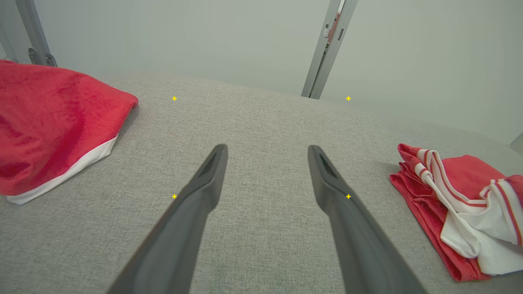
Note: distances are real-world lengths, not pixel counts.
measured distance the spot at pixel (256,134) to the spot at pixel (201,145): 80 mm
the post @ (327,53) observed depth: 687 mm
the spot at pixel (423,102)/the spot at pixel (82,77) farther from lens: The spot at pixel (423,102)
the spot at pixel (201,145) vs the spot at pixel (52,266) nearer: The spot at pixel (52,266)
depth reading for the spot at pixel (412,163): 248 mm
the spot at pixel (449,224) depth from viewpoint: 205 mm
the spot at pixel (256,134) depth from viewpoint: 294 mm
